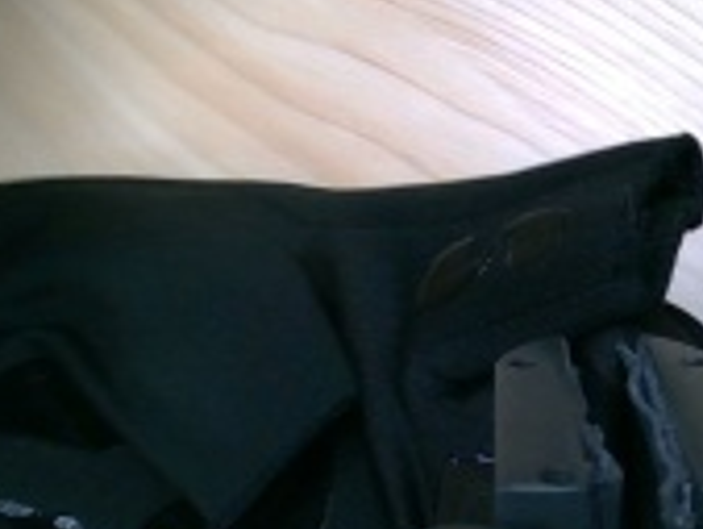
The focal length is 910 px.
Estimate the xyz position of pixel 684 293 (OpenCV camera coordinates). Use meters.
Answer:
(0.062, 0.005, 0.161)

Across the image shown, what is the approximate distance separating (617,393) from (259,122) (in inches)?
5.26

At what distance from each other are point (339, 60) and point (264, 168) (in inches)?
1.21

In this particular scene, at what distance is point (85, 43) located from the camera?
24.6cm

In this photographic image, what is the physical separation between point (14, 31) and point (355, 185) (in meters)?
0.112

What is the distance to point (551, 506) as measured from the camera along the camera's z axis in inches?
2.88

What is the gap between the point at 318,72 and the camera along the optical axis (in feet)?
0.707

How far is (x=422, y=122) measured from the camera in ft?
0.653

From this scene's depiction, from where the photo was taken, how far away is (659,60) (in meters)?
0.184

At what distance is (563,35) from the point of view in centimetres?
19.6

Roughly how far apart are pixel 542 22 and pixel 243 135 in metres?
0.071

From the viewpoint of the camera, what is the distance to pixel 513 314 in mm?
122

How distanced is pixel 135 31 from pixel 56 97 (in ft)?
0.082

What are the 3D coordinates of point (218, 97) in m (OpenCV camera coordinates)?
(-0.029, -0.038, 0.223)

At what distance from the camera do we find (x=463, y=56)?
0.665 ft

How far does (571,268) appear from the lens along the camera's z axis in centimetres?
11.8

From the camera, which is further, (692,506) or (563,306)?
(563,306)

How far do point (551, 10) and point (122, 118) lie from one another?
0.104m

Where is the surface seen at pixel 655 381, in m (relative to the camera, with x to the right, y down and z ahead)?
(0.032, 0.012, 0.090)
